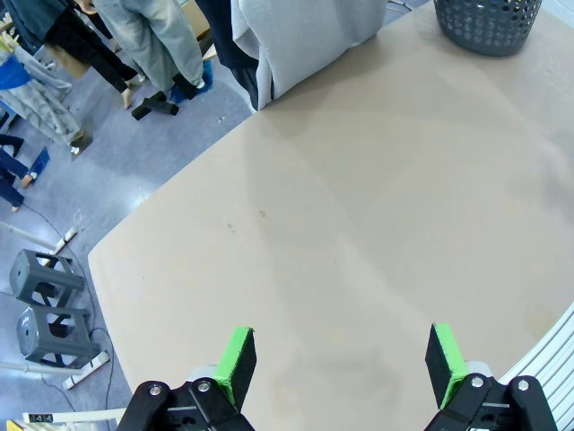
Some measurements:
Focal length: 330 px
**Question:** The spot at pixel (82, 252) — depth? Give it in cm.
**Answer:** Roughly 185.9 cm.

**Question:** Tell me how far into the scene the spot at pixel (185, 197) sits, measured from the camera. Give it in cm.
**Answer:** Roughly 56.3 cm from the viewpoint.

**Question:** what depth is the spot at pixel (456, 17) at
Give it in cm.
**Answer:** About 42.5 cm.

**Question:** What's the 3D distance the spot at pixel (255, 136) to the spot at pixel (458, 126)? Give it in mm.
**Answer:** Roughly 345 mm.

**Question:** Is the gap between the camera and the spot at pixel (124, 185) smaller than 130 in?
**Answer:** yes

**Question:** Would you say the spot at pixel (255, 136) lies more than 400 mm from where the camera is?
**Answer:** yes

